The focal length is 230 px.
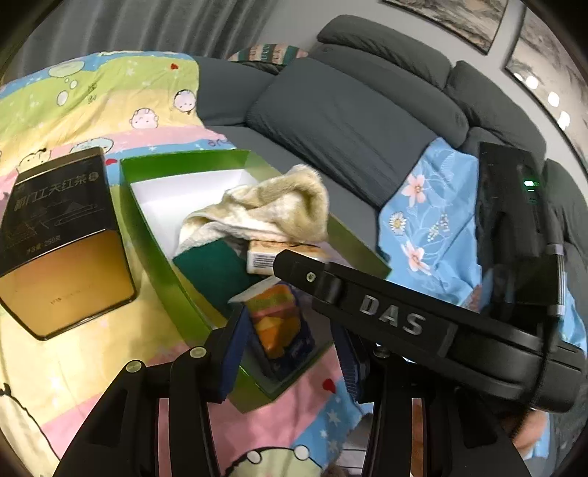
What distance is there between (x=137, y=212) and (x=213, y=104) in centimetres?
59.6

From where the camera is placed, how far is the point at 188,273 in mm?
180

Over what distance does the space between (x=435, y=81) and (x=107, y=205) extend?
3.270 ft

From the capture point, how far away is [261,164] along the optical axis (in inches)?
12.38

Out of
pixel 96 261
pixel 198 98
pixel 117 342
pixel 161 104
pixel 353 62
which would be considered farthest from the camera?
pixel 353 62

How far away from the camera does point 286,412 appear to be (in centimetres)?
15.1

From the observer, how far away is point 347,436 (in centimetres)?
15.6

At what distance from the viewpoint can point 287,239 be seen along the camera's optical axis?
208mm

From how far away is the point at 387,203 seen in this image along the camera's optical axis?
56.1cm

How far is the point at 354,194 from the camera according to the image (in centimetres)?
60.9

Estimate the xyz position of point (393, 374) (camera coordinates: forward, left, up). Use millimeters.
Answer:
(60, -33, -40)

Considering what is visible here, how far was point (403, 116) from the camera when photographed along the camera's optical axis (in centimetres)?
55.8

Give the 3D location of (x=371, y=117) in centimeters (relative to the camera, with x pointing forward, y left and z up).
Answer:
(55.8, -23.7, 39.8)

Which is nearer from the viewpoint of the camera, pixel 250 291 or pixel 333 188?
pixel 250 291

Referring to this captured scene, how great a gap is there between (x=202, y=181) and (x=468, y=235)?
68.0cm

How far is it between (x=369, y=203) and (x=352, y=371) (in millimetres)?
588

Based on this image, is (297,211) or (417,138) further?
(417,138)

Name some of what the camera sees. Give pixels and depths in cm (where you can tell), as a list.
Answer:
- colourful tissue pack (279, 319): 15.8 cm
- green box (154, 235)
- cartoon-print quilt (74, 110)
- black-and-gold tea tin (63, 239)
